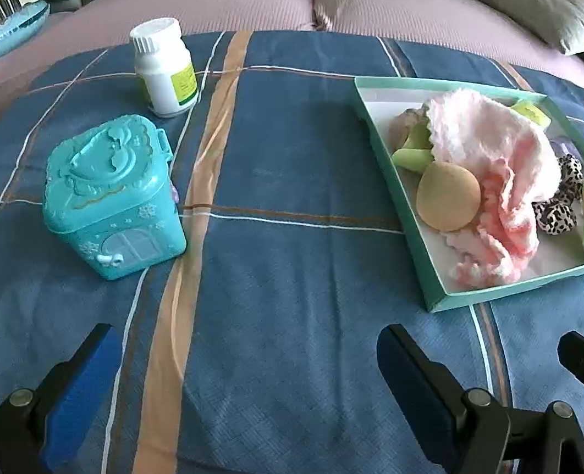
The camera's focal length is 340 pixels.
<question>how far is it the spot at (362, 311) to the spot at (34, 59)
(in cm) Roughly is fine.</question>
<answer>approximately 81 centimeters</answer>
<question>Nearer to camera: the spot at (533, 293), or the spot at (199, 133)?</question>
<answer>the spot at (533, 293)</answer>
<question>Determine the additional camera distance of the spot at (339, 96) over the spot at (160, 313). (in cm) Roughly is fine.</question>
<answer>approximately 14 centimeters</answer>
